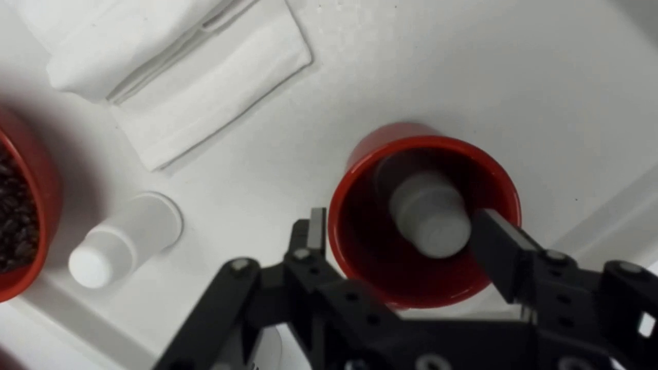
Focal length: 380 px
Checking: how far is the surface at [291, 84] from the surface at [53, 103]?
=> roughly 17.1 cm
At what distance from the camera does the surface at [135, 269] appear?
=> roughly 24.0 cm
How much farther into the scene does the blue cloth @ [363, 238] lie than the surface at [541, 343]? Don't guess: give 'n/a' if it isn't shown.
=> n/a
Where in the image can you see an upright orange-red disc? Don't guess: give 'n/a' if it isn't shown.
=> n/a
